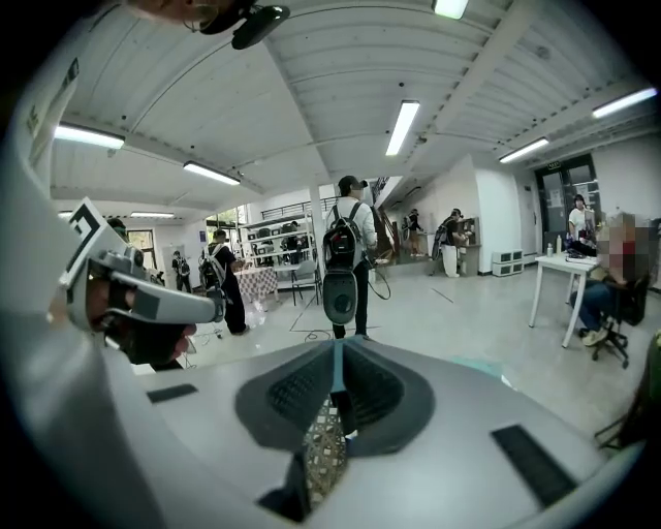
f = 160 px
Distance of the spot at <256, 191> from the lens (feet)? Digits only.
12.6
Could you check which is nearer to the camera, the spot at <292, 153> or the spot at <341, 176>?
spot at <292, 153>
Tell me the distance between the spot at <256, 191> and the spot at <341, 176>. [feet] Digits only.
7.7
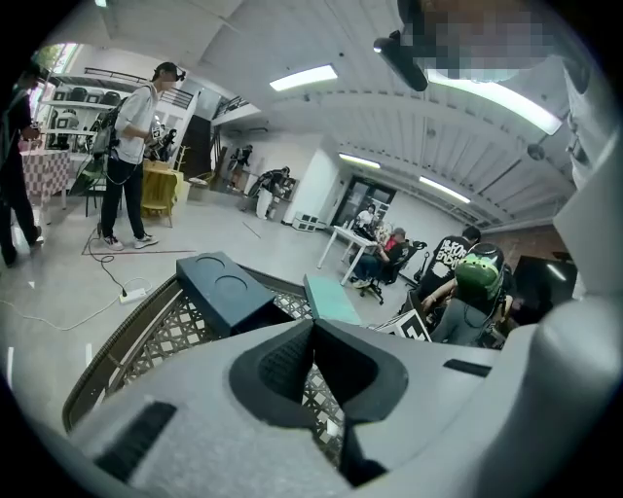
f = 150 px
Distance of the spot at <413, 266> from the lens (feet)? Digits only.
14.1
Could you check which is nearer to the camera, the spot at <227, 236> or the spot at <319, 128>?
spot at <227, 236>
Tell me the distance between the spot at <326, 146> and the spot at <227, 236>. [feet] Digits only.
12.0
